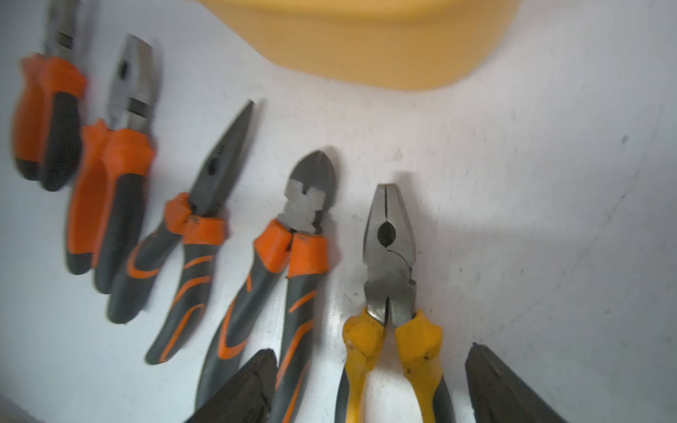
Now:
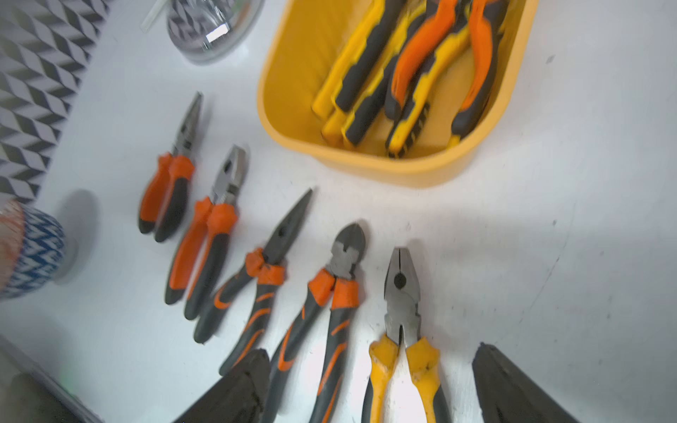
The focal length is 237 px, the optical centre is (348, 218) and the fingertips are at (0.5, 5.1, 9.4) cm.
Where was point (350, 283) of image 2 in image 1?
[314, 240]
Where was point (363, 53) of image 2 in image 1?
out of view
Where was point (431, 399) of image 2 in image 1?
[429, 397]
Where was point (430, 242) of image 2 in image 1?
[431, 177]
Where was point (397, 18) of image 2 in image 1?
out of view
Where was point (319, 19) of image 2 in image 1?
out of view
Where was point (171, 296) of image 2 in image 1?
[76, 264]
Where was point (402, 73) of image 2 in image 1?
out of view
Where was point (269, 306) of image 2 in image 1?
[206, 274]
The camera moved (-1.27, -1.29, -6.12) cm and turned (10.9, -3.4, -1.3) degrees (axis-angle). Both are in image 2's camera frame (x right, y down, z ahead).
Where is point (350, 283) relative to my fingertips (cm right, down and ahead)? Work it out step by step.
Same point in image 1: (314, 240)
Lens distortion: small
Without the rotation = (314, 240) rotated by (-10.9, 3.4, 1.3) degrees = (326, 286)
Shift in x = 326 − 350 = -24 px
Pixels from centre = 326 − 348 = -22 px
Depth = (focal length × move right − pixels from centre × move ahead) ÷ shift = (237 × (-1.27) − (-22) × (-6.12)) ÷ (-24) = (-300.99 − 134.64) ÷ (-24) = -435.63 ÷ (-24) = 18.2 cm
Right of the camera ≈ 0.1 cm
Down from the camera ≈ 4.7 cm
Offset = (right, down, depth) − fingertips = (0.1, 4.7, 18.2) − (0.5, 5.1, 9.4) = (-0.4, -0.4, 8.8) cm
Is that point where the fingertips would close? no
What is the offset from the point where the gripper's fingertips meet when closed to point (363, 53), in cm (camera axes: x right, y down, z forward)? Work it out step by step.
Same point in image 1: out of view, so can't triangulate
Depth ≈ 19.9 cm
Right of the camera ≈ 1.2 cm
Down from the camera ≈ -13.0 cm
Offset = (right, down, depth) − fingertips = (1.2, -13.0, 19.9) − (0.5, 5.1, 9.4) = (0.7, -18.1, 10.5) cm
Is that point where the fingertips would close? no
